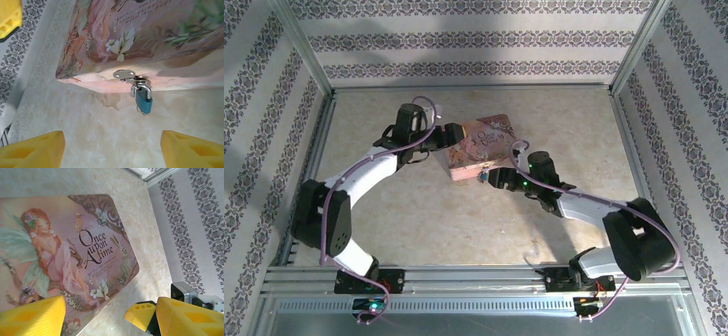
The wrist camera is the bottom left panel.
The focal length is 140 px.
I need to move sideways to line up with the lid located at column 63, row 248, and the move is 6 cm to the left.
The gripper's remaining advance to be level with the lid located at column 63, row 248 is 10 cm.
